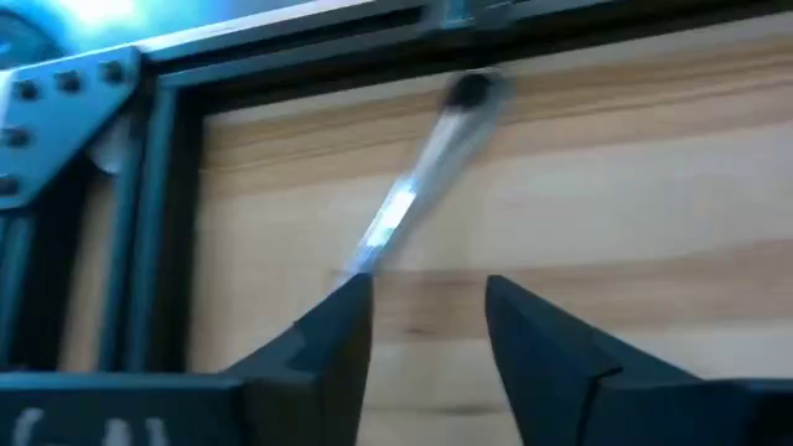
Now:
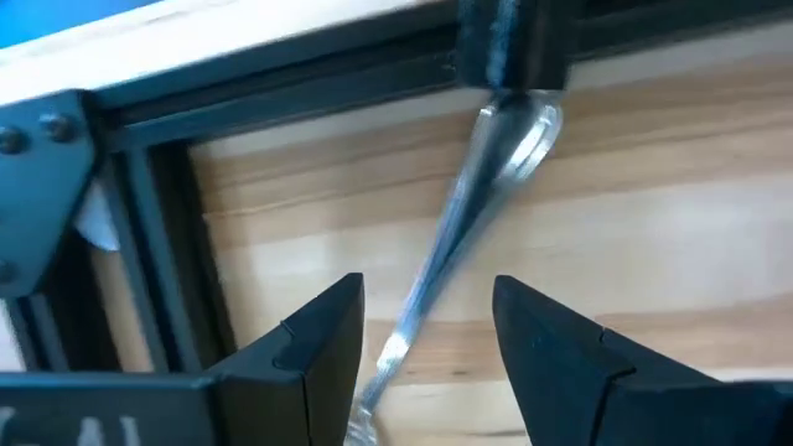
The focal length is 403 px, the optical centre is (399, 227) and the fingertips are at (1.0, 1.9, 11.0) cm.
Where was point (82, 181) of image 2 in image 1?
[111, 114]
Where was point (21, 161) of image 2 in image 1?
[69, 97]
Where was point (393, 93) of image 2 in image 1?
[376, 57]
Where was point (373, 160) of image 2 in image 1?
[356, 126]
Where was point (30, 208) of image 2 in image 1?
[57, 134]
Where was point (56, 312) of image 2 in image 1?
[34, 232]
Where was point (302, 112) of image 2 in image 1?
[303, 76]
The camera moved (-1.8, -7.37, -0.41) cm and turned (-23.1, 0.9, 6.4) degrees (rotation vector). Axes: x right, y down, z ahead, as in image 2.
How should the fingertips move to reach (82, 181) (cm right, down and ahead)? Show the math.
Match in image 1: (111, 114)
Lens distortion: small
With the camera's turn undone = (111, 114) rotated by (23.1, -0.9, -6.4) degrees = (15, -54)
Parallax in y = -54 - 181 = -235 px
Pixels from centre = -54 - 227 = -281 px
Depth = (focal length · move down - pixels from centre · move ahead) / parallax = (403 · (-7.37) - (-281) · (-0.41)) / (-235) = (-2970.11 - 115.21) / (-235) = -3085.32 / (-235) = 13.1 cm
Right of the camera ≈ -10.5 cm
Down from the camera ≈ -1.5 cm
Offset = (right, down, depth) - fingertips = (-10.5, -1.5, 13.1) - (1.0, 1.9, 11.0) = (-11.5, -3.4, 2.1) cm
Between the fingers? no
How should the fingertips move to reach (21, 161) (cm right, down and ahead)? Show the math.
Match in image 1: (69, 97)
Lens distortion: small
With the camera's turn undone = (69, 97) rotated by (23.1, -0.9, -6.4) degrees = (-48, -73)
Parallax in y = -73 - 161 = -234 px
Pixels from centre = -73 - 227 = -300 px
Depth = (focal length · move down - pixels from centre · move ahead) / parallax = (403 · (-7.37) - (-300) · (-0.41)) / (-234) = (-2970.11 - 123) / (-234) = -3093.11 / (-234) = 13.2 cm
Right of the camera = (x - centre x) · depth / focal length = (21 - 399) · 13.2 / 403 = -12.4 cm
Down from the camera = (y - centre y) · depth / focal length = (161 - 227) · 13.2 / 403 = -2.2 cm
Offset = (right, down, depth) - fingertips = (-12.4, -2.2, 13.2) - (1.0, 1.9, 11.0) = (-13.4, -4.1, 2.2) cm
Between the fingers? no
